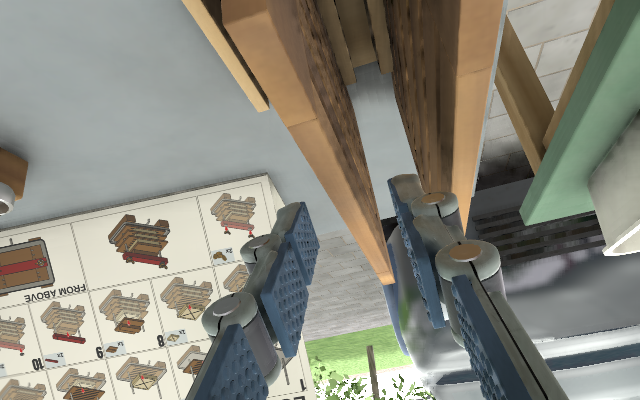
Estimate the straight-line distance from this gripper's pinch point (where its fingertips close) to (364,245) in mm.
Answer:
64

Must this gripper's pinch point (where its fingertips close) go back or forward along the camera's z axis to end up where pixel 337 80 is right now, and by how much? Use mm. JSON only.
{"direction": "forward", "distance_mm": 99}

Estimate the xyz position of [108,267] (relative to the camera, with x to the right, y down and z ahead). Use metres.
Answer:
(-0.260, 0.083, 0.510)

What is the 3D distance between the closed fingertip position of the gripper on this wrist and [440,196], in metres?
0.04

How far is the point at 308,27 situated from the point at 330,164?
0.193 feet

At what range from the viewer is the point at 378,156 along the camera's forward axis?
503 millimetres

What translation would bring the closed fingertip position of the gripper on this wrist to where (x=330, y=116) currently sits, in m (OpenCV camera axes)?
(-0.009, -0.046, -0.011)

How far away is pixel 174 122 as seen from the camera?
0.39m

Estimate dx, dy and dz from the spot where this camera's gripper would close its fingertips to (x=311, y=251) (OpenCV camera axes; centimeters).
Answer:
(-1.7, 0.8, 0.7)

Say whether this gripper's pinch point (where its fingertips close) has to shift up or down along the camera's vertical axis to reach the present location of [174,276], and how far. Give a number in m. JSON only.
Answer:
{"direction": "down", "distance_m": 0.080}

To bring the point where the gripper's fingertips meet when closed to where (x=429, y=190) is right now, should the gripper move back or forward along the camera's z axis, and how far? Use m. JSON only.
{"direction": "forward", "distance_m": 0.117}

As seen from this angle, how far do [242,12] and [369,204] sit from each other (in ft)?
0.59

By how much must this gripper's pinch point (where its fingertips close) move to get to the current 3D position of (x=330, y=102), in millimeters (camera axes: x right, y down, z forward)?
(-9, -55, 4)

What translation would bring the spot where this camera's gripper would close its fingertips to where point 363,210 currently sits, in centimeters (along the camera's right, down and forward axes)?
(0.8, -0.9, 2.9)

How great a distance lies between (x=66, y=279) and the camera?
1.687 feet

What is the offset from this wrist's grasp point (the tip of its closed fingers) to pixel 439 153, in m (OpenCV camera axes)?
(0.043, -0.036, 0.026)

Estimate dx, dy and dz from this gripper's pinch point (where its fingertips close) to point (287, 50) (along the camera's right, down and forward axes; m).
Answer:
(-0.021, -0.049, -0.071)

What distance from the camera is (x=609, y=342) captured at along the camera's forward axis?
1835mm

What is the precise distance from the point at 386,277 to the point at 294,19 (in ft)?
0.71

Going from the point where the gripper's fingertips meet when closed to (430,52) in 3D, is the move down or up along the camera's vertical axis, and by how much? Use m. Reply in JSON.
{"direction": "up", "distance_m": 0.065}
